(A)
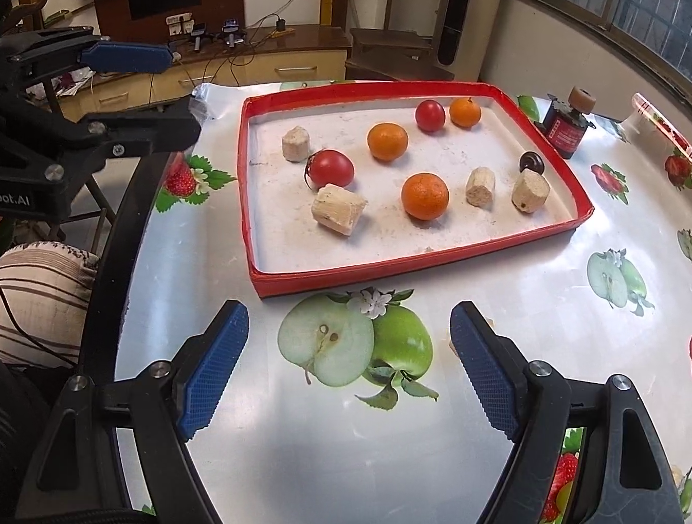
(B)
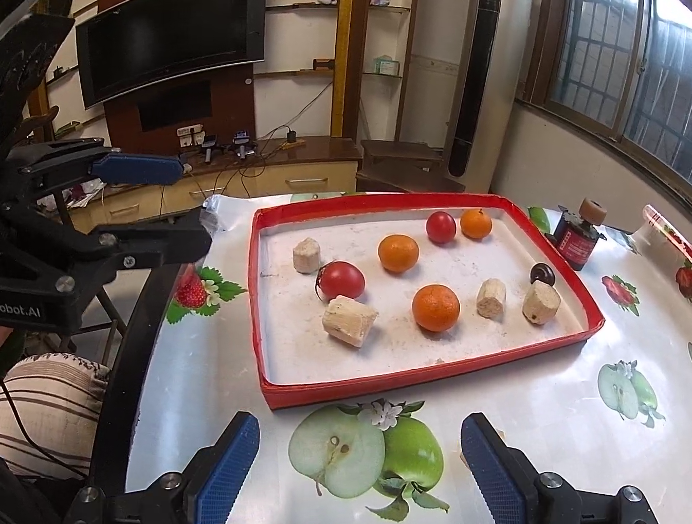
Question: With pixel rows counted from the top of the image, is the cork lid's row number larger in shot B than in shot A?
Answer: yes

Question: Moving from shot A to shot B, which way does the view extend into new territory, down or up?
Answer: up

